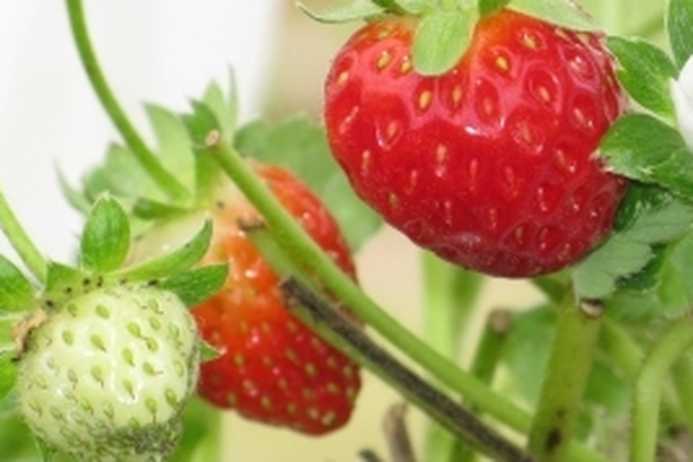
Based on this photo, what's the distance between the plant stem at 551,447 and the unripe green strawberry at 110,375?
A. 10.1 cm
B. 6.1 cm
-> B.
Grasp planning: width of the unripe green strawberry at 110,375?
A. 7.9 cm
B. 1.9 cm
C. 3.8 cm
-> B.
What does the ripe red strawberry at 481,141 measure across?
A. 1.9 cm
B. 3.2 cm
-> B.
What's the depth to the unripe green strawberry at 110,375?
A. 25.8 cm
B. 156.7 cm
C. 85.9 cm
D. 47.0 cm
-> A.
